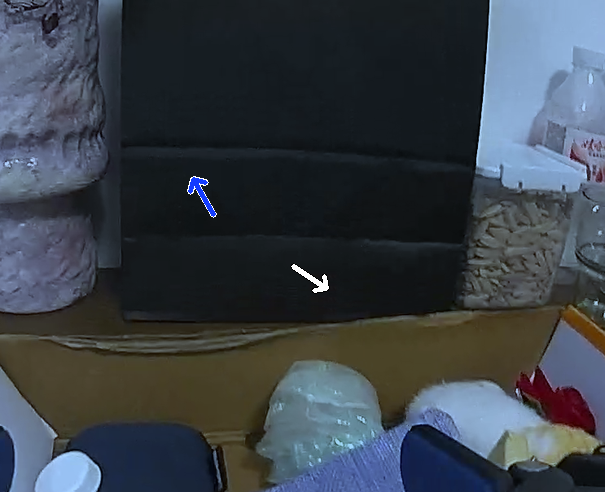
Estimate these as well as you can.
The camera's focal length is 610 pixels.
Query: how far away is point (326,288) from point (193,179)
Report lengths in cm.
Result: 12.8 cm.
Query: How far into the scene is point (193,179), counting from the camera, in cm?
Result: 41.3 cm.
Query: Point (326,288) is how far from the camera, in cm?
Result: 45.5 cm.
